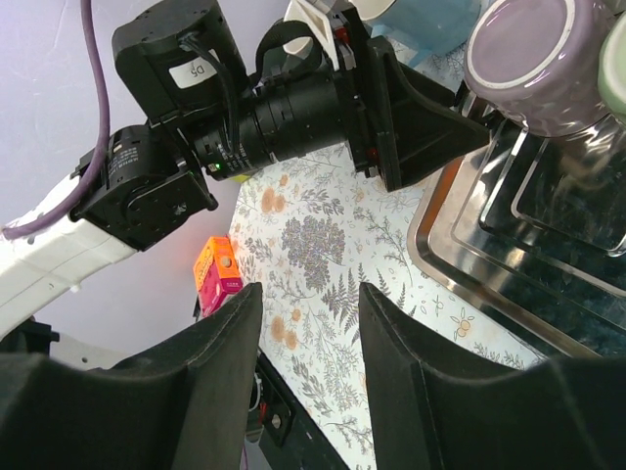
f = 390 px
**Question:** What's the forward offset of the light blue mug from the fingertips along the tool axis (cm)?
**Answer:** Approx. 29.4 cm.

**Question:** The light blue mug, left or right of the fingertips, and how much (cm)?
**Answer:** 10.9 cm right.

